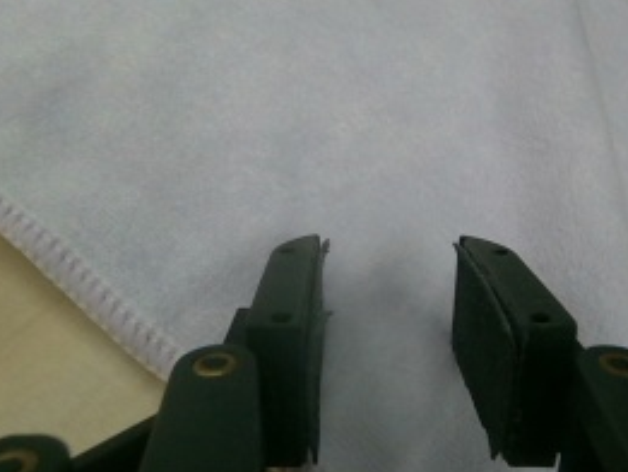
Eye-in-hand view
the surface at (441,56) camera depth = 18.4 centimetres
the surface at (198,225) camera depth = 12.4 centimetres
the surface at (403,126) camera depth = 16.7 centimetres
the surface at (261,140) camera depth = 14.8 centimetres
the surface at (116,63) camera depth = 14.3 centimetres
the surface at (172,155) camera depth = 13.3 centimetres
